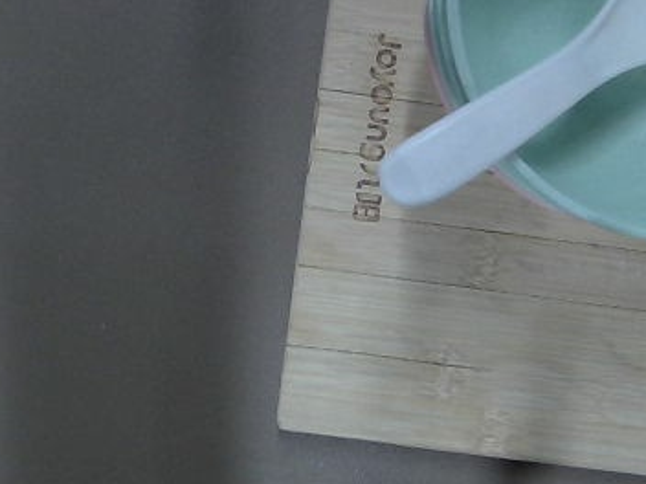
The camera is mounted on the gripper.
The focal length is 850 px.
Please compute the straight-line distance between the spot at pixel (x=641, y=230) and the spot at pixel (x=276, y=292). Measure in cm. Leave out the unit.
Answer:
15.3
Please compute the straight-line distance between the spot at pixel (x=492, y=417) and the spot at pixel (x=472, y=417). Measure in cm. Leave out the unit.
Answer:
0.8
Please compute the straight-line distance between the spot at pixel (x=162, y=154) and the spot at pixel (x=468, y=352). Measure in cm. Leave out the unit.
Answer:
14.2
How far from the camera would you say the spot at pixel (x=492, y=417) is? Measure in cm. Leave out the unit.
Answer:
33.0
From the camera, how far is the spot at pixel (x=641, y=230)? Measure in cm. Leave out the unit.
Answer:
22.9
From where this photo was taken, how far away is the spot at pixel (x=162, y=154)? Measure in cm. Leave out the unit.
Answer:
33.5
